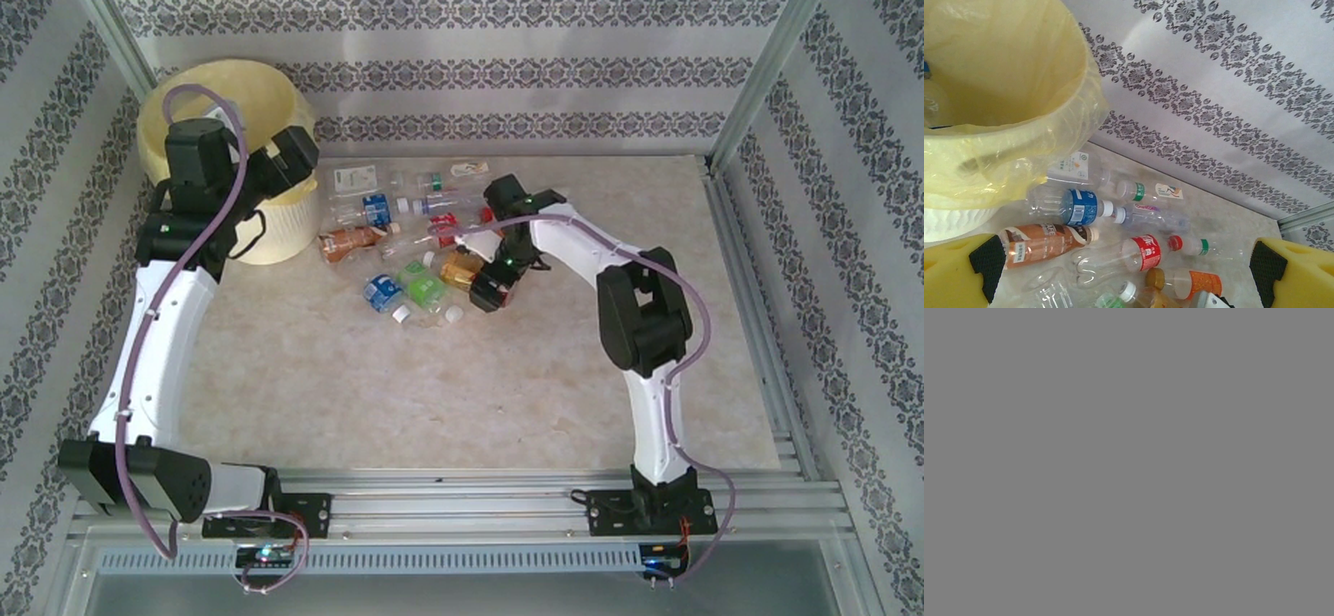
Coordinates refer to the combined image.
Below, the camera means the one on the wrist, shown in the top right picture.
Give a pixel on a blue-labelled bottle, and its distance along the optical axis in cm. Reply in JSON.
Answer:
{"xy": [1074, 206], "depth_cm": 42.5}

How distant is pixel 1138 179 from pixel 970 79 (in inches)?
15.65

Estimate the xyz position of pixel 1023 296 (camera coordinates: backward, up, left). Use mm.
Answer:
(-376, -211, 152)

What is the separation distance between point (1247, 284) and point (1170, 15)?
0.64 metres

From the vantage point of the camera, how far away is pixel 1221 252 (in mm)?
640

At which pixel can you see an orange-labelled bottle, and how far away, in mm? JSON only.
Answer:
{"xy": [1200, 282], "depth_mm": 482}

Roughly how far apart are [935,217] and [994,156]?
144mm

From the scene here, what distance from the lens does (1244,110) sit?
51.5 centimetres

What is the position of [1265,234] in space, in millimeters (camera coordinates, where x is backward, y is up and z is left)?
(-776, -243, -436)

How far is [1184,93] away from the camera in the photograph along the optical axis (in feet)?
1.61

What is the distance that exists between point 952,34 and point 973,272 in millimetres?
363

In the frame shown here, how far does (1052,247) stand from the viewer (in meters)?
0.38

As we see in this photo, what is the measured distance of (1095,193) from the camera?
1.624ft

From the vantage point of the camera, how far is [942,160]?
15.0cm

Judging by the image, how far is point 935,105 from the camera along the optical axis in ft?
1.15

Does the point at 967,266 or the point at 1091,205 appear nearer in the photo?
the point at 967,266

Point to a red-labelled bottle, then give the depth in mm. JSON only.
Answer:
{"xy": [1135, 253], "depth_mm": 449}

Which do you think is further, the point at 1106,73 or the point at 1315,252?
the point at 1106,73

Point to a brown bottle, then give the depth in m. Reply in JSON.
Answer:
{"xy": [1042, 244], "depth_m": 0.373}

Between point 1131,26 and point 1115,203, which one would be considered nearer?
point 1131,26

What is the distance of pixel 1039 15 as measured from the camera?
0.30 metres
